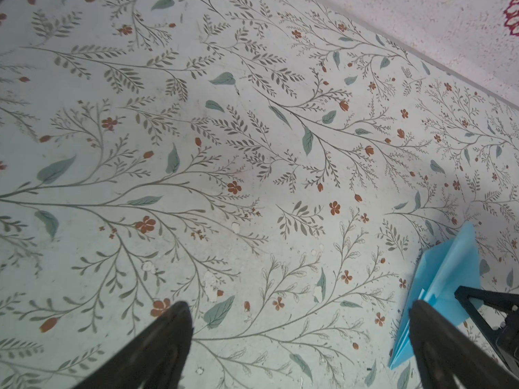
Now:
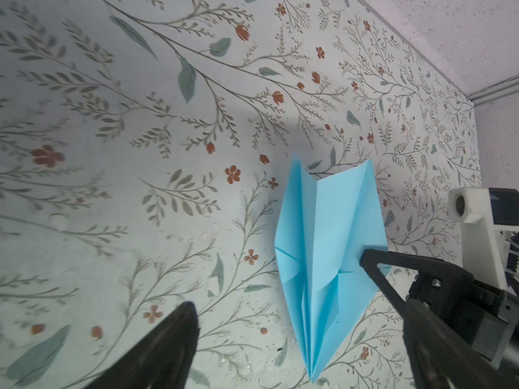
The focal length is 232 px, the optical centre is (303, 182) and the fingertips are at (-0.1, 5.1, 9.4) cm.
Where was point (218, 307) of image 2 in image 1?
[321, 312]
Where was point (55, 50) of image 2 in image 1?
[242, 127]
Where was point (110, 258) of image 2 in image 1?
[257, 256]
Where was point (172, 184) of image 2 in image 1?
[295, 211]
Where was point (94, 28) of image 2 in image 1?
[261, 114]
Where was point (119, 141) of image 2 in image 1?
[268, 180]
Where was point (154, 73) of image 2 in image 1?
[289, 137]
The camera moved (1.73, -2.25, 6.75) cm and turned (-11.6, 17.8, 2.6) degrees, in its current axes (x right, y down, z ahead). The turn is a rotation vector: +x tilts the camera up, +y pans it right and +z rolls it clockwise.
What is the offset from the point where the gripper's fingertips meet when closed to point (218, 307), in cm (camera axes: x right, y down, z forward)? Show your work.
In image 1: (321, 312)
Lens distortion: small
With the camera's turn undone = (321, 312) rotated by (11.6, -17.8, -2.6) degrees = (254, 258)
Shift in y = 258 - 307 = -49 px
Pixels from centre = 258 - 182 = 76 px
Depth = (focal length × move down - pixels from centre × move ahead) / shift = (232 × (-2.25) - 76 × 6.75) / (-49) = (-522 - 513) / (-49) = -1035 / (-49) = 21.1 cm
Right of the camera ≈ -7.7 cm
Down from the camera ≈ 10.6 cm
Offset = (right, down, depth) - fingertips = (-7.7, 10.6, 21.1) - (-0.1, 5.1, 9.4) = (-7.6, 5.5, 11.7) cm
Is that point where the fingertips would close? no
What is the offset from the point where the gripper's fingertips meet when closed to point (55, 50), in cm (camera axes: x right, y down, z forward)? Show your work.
In image 1: (242, 127)
Lens distortion: small
With the camera's turn undone = (242, 127) rotated by (11.6, -17.8, -2.6) degrees = (141, 66)
Shift in x = 141 - 55 = 86 px
Pixels from centre = 141 - 303 = -162 px
Depth = (focal length × move right - pixels from centre × move ahead) / shift = (232 × 1.73 - (-162) × 6.75) / 86 = (401.36 - (-1093.5)) / 86 = 1494.86 / 86 = 17.4 cm
Right of the camera ≈ -18.7 cm
Down from the camera ≈ -9.5 cm
Offset = (right, down, depth) - fingertips = (-18.7, -9.5, 17.4) - (-0.1, 5.1, 9.4) = (-18.6, -14.6, 8.0) cm
Is that point where the fingertips would close? no
